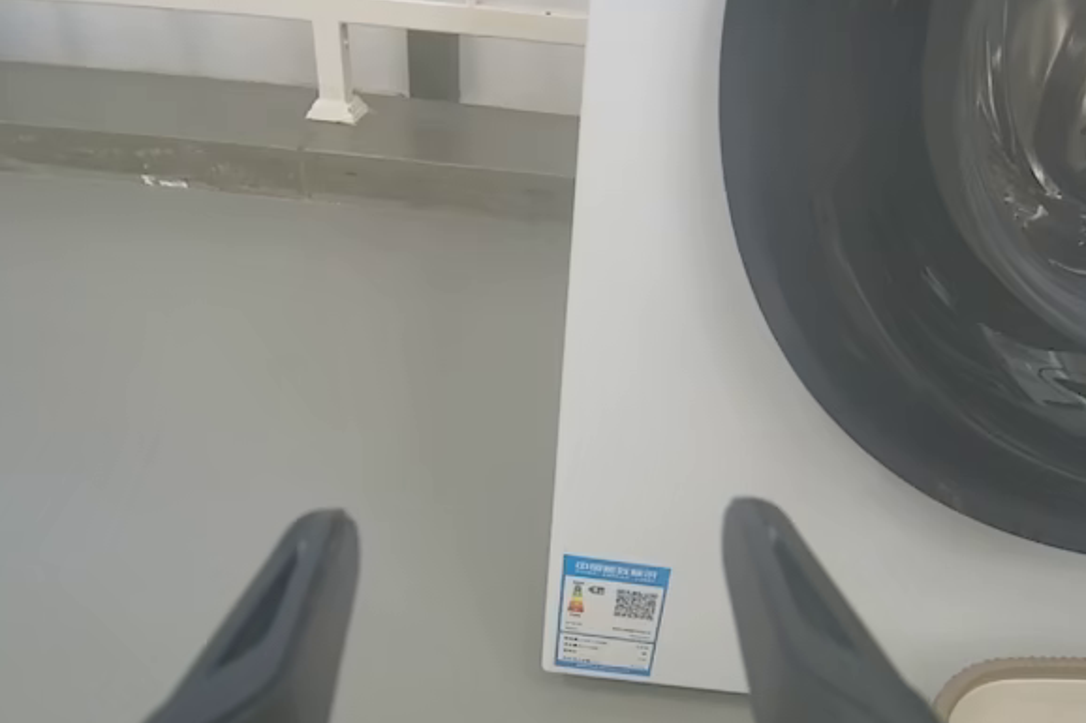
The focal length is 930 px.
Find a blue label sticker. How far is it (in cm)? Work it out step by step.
Pixel: (613, 590)
Edge pixels: (560, 610), (660, 624)
Size in pixels = sqrt((660 - 560)**2 + (624 - 610)**2) = 101 px
Physical size ~ 6.1 cm
Distance = focal length * physical size / size in pixels = 930 * 6.1 / 101 = 56.2 cm
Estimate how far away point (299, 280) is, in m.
1.017
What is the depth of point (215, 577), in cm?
66.2
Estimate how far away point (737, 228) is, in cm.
39.7
